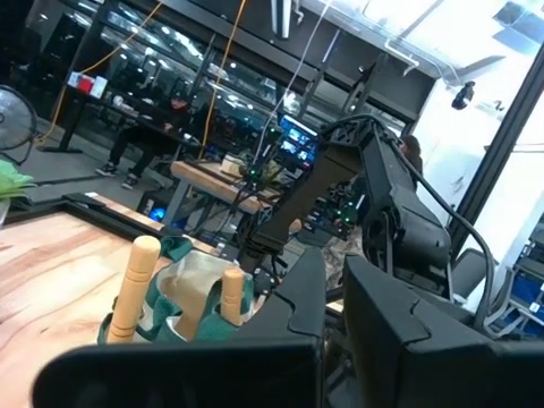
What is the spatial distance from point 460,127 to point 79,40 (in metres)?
4.239

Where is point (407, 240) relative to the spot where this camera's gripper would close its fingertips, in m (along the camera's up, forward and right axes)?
(-0.015, 0.229, 0.107)

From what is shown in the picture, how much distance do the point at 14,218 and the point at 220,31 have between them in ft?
13.047

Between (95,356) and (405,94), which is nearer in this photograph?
(95,356)

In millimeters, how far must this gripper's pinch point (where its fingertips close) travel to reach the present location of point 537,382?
72

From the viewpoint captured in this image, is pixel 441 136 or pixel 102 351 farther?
pixel 441 136

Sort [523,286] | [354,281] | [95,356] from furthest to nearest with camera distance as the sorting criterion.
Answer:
1. [523,286]
2. [354,281]
3. [95,356]

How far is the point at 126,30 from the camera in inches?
160.24

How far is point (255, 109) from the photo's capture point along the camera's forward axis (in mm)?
4159

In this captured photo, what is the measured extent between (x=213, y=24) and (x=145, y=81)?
96.2 cm

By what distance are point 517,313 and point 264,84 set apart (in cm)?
365.5

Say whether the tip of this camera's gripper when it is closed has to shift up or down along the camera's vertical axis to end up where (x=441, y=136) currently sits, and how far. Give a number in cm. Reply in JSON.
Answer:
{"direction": "up", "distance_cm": 80.8}

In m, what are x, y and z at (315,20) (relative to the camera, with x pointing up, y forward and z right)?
(2.065, 4.116, 0.498)

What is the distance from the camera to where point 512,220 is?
3.549m

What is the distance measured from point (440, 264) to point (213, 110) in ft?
13.143

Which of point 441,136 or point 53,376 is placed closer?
point 53,376

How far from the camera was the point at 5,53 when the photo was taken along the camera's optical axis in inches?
156.32

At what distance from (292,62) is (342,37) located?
2.099 ft

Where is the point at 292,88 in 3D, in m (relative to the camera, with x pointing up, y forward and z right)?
(1.308, 4.186, 0.247)

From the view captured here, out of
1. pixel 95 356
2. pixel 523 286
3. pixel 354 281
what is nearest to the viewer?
pixel 95 356

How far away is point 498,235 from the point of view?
3556mm

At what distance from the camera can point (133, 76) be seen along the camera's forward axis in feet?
13.360

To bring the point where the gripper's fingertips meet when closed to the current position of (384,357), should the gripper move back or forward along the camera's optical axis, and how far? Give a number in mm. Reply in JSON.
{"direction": "back", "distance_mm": 35}

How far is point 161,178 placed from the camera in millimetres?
4088

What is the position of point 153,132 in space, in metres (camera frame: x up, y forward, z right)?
(0.754, 3.992, -1.229)

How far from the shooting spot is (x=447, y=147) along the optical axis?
409.0cm

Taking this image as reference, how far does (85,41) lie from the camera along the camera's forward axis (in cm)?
400.7
